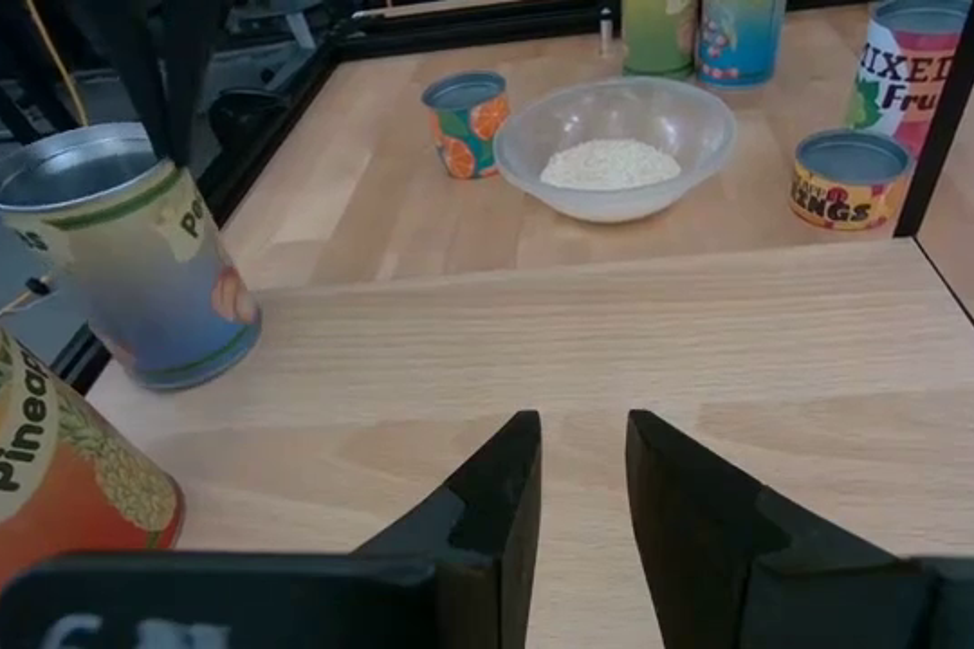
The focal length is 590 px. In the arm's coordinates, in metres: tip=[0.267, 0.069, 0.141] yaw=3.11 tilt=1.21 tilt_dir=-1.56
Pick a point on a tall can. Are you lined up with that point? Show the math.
Tall can: pixel (55, 489)
Spot straight below the gripper: (605, 641)
Gap right in the picture: about -0.159 m
Gap up in the picture: about 0.030 m
Picture right, in the arm's axes = (cos(yaw), sin(yaw)) = (cos(3.11), sin(3.11)) = (-1.000, 0.032)
Picture up, in the arm's axes = (-sin(yaw), cos(yaw)) = (-0.032, -1.000)
Move = gap right * picture right + gap up * picture up = -0.159 * (-1.000, 0.032) + 0.030 * (-0.032, -1.000) = (0.158, -0.035) m
Target = tip + move = (0.267, 0.069) + (0.158, -0.035) = (0.425, 0.034) m
Length of the move = sqrt(0.158^2 + (-0.035)^2) = 0.162 m
Lined up (within 0.02 m)? 0.162 >= 0.02, so no
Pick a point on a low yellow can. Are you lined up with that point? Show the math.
Low yellow can: pixel (852, 164)
Spot straight below the gripper: (605, 641)
Gap right in the picture: about 0.176 m
Gap up in the picture: about 0.262 m
Picture right, in the arm's axes = (cos(yaw), sin(yaw)) = (cos(3.11), sin(3.11)) = (-1.000, 0.032)
Picture up, in the arm's axes = (-sin(yaw), cos(yaw)) = (-0.032, -1.000)
Move = gap right * picture right + gap up * picture up = 0.176 * (-1.000, 0.032) + 0.262 * (-0.032, -1.000) = (-0.184, -0.256) m
Target = tip + move = (0.267, 0.069) + (-0.184, -0.256) = (0.083, -0.187) m
Length of the move = sqrt((-0.184)^2 + (-0.256)^2) = 0.315 m
Lined up (within 0.02 m)? 0.315 >= 0.02, so no
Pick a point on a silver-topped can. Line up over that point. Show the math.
Silver-topped can: pixel (98, 204)
Spot straight below the gripper: (605, 641)
Gap right in the picture: about -0.159 m
Gap up in the picture: about 0.110 m
Picture right, in the arm's axes = (cos(yaw), sin(yaw)) = (cos(3.11), sin(3.11)) = (-1.000, 0.032)
Picture up, in the arm's axes = (-sin(yaw), cos(yaw)) = (-0.032, -1.000)
Move = gap right * picture right + gap up * picture up = -0.159 * (-1.000, 0.032) + 0.110 * (-0.032, -1.000) = (0.155, -0.115) m
Target = tip + move = (0.267, 0.069) + (0.155, -0.115) = (0.422, -0.046) m
Length of the move = sqrt(0.155^2 + (-0.115)^2) = 0.193 m
Lined up to begin with (within 0.02 m)? 0.193 >= 0.02, so no
